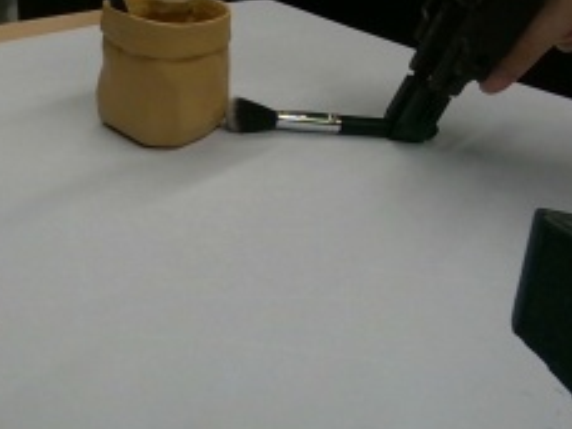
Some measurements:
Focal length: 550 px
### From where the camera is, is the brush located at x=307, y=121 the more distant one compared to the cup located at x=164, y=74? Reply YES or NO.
YES

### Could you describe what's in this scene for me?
A tan, folded-rim container stands on a pale surface, with a dark-bristled brush lying next to it. A black gripper reaches in from the upper right near the end of the brush, and part of a hand shows beside it. A dark object also pokes in at the right edge.

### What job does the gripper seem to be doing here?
Picking up or placing a brush

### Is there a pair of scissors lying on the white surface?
No, there are no scissors on the surface.

